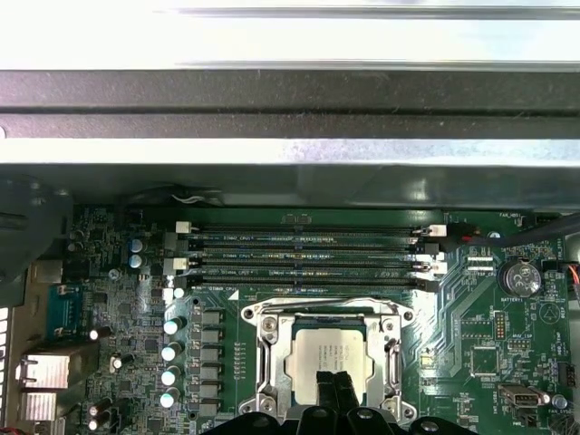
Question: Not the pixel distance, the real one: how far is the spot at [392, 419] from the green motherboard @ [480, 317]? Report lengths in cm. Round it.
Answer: approximately 14 cm

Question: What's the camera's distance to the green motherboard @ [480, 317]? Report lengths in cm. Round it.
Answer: approximately 21 cm

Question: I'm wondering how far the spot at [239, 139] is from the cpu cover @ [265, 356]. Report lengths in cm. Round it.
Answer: approximately 17 cm

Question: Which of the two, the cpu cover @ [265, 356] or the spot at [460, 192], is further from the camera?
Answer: the cpu cover @ [265, 356]

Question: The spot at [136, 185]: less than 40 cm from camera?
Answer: yep

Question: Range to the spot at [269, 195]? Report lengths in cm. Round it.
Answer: approximately 20 cm

